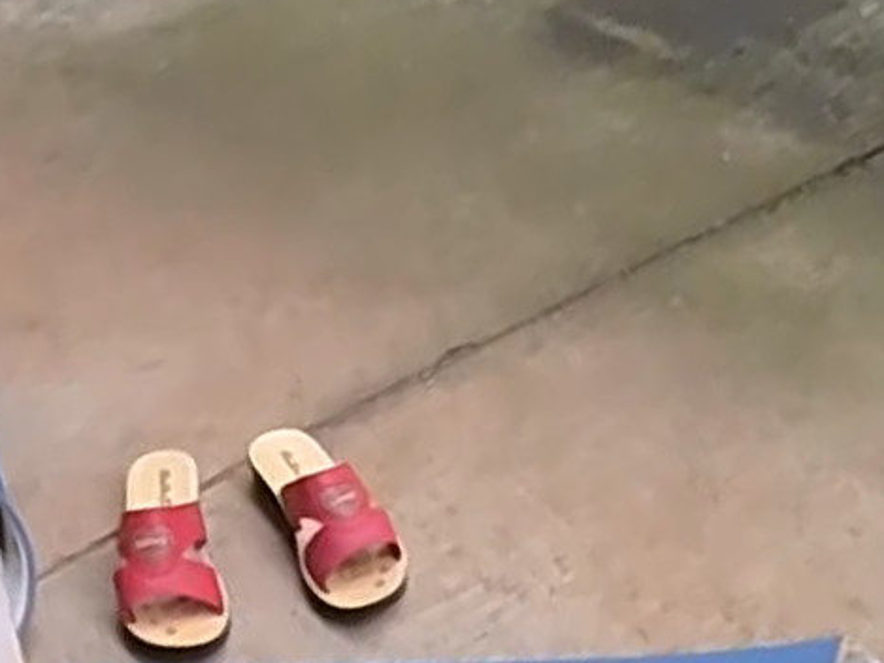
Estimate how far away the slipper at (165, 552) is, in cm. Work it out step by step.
Opposite edges: (144, 454), (184, 657)
Physical span across the line of sight ≈ 17.5 cm
Span in pixels = sqrt((184 - 144)^2 + (657 - 454)^2) = 207 px
Focal length ≈ 1330 px
Depth = focal length * physical span / span in pixels = 1330 * 17.5 / 207 = 112.4 cm
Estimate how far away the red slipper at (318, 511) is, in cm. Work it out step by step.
Opposite edges: (292, 428), (374, 611)
Physical span across the line of sight ≈ 17.2 cm
Span in pixels = sqrt((374 - 292)^2 + (611 - 428)^2) = 201 px
Depth = focal length * physical span / span in pixels = 1330 * 17.2 / 201 = 113.8 cm
